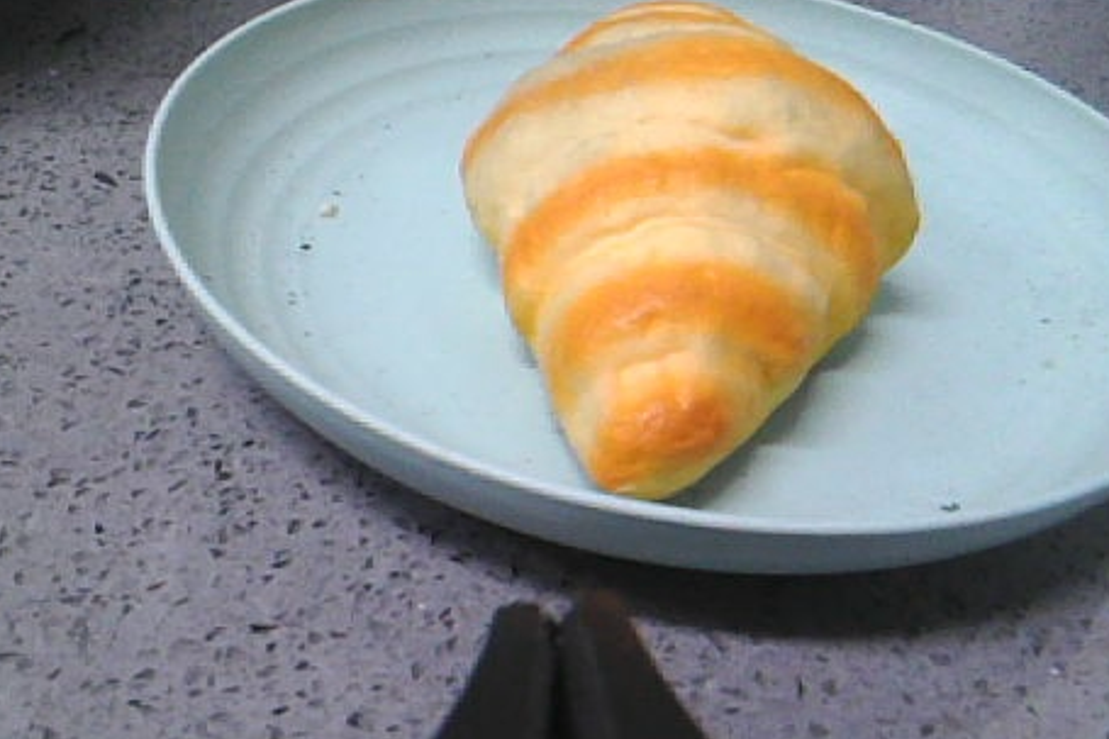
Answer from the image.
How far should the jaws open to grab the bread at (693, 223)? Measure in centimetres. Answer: Around 7.4 centimetres, I'd say.
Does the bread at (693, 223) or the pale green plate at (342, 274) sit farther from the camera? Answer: The pale green plate, I'd say.
